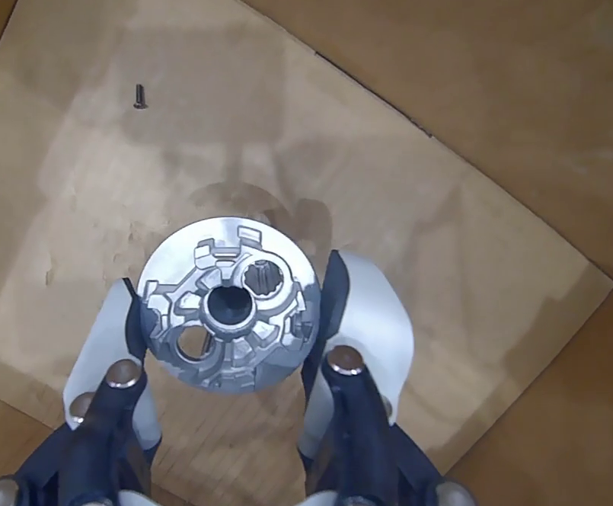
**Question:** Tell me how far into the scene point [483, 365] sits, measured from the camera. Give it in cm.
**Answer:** 18.8cm or so.

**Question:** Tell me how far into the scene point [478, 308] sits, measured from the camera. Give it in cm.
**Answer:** 18.3cm or so.

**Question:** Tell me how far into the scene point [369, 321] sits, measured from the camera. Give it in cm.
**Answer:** 9.8cm or so.

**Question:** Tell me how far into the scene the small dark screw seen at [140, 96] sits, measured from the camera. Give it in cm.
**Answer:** 14.6cm or so.

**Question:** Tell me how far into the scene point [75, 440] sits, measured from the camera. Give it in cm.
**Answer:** 6.5cm or so.

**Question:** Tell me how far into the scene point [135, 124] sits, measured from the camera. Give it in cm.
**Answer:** 14.8cm or so.

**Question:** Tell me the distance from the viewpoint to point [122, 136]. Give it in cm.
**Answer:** It's about 14.8cm away.

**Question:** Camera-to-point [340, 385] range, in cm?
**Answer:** It's about 8.2cm away.

